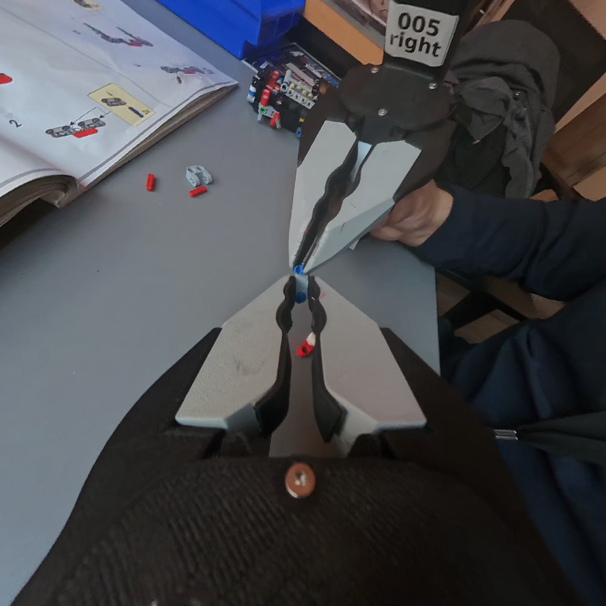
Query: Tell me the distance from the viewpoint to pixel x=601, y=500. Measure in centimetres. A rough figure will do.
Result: 17
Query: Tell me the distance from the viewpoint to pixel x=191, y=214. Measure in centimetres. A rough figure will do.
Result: 20
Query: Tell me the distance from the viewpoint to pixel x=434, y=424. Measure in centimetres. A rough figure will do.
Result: 6
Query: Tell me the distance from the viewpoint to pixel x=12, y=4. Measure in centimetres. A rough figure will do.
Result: 21
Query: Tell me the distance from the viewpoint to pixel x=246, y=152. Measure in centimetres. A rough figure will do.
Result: 26
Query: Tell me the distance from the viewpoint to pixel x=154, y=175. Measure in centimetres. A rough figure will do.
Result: 20
